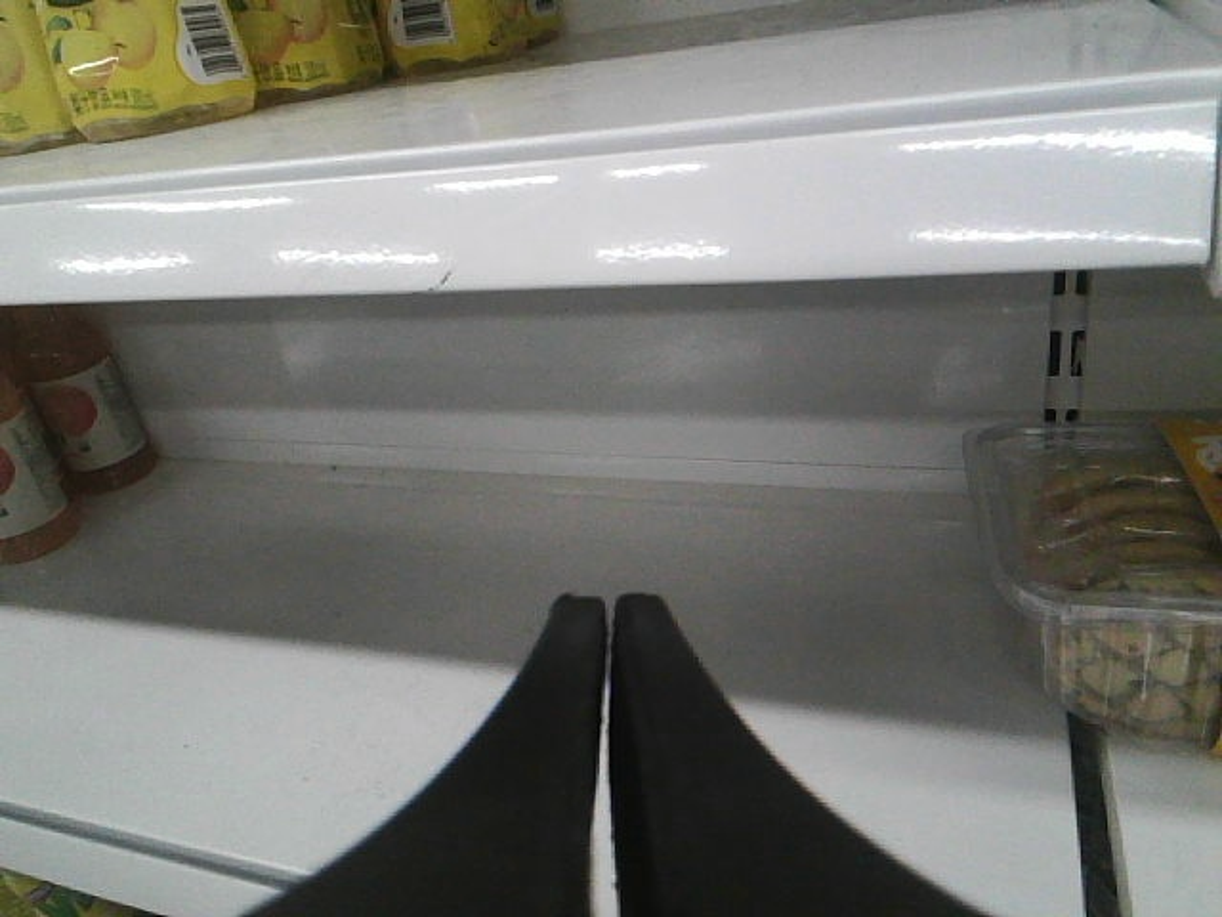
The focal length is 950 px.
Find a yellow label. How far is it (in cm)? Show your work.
Pixel: (302, 42)
Edge pixels: (247, 45), (380, 45)
Size in the image = 380 - 247 = 133 px
True size ≈ 6.0 cm
Distance from the camera = focal length * true size / size in the image = 950 * 6.0 / 133 = 42.9 cm
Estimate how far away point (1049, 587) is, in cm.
38.2
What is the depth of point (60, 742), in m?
0.516
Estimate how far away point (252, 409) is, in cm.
79.6
